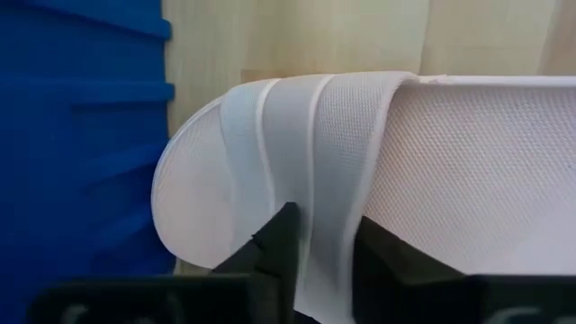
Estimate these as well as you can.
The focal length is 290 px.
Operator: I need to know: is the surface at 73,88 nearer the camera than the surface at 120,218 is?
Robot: Yes
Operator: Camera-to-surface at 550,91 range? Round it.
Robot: 9 cm
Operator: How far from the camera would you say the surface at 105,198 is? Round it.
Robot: 12 cm
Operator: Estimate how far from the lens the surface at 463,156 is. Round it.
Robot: 10 cm
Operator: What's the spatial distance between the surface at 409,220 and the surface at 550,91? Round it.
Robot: 6 cm
